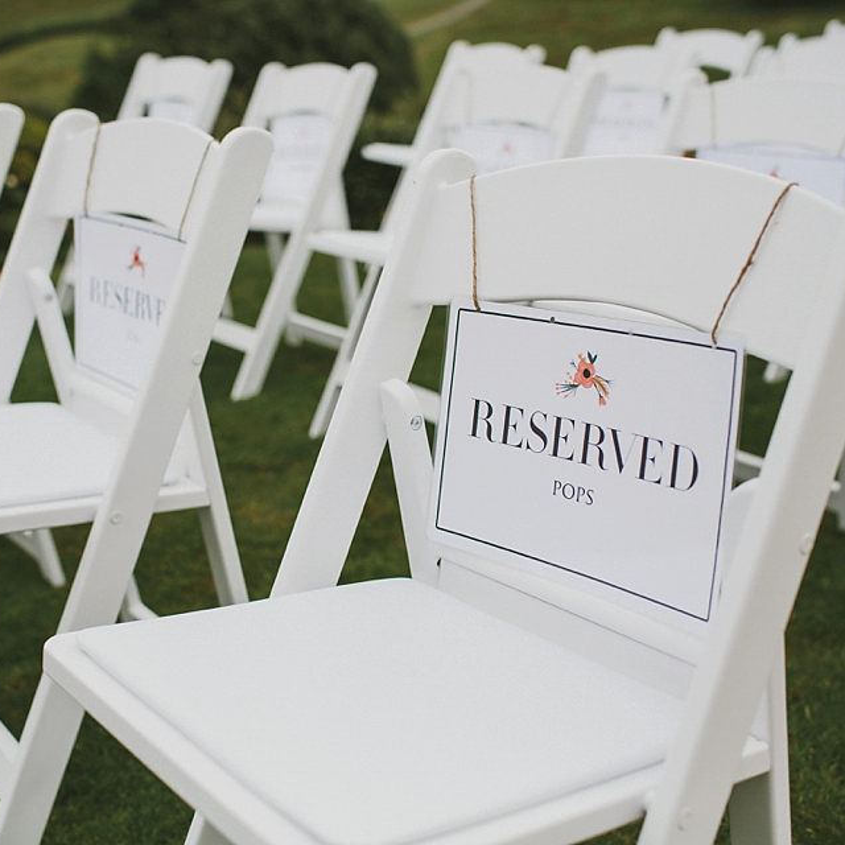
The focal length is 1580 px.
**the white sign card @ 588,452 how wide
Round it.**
1 foot

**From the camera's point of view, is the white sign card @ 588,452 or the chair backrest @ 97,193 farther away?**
The chair backrest

